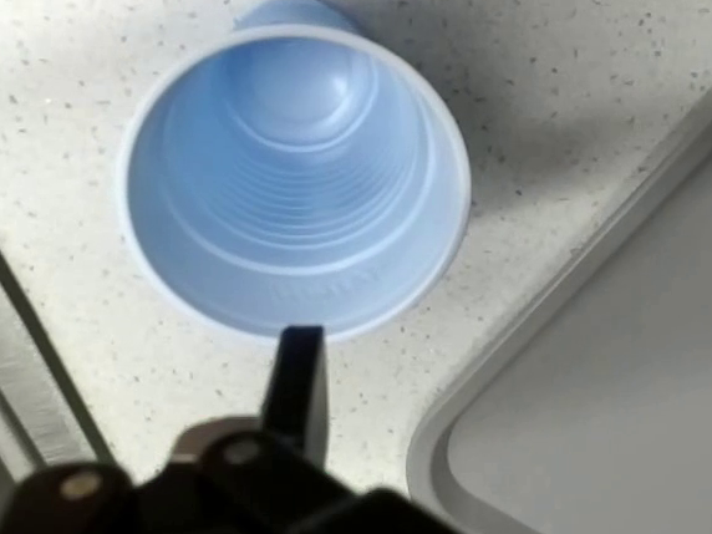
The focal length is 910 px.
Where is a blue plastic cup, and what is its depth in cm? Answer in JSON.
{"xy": [298, 188], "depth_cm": 32.7}
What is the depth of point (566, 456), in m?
0.435
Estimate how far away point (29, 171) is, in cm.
35.4
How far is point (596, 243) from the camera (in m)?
0.366
